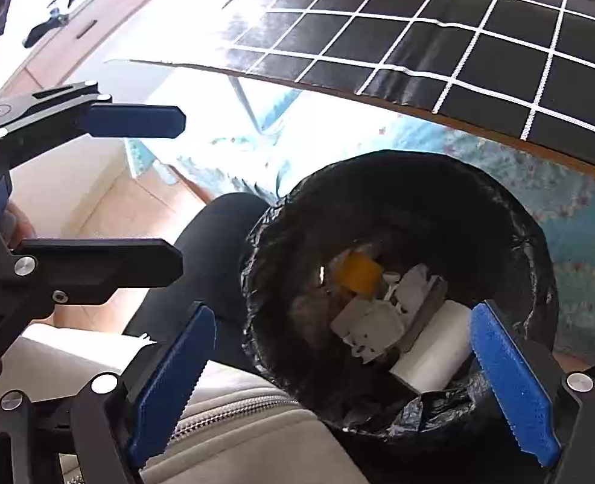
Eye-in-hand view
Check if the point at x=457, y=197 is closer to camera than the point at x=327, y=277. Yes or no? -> yes
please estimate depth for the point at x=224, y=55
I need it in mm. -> 273 mm
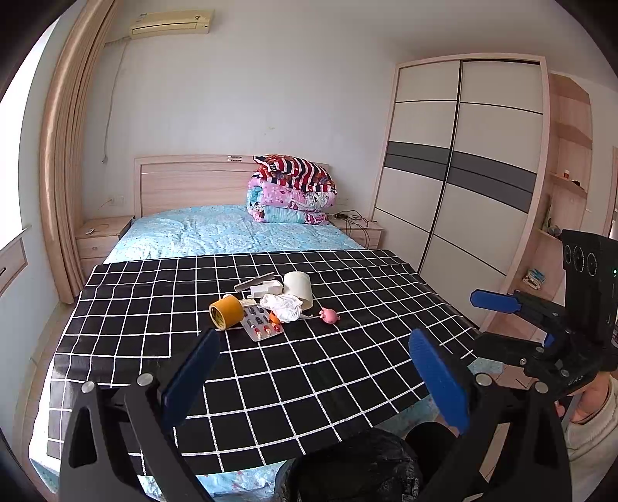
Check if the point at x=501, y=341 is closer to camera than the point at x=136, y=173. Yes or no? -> yes
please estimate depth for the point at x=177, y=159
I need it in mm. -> 1569 mm
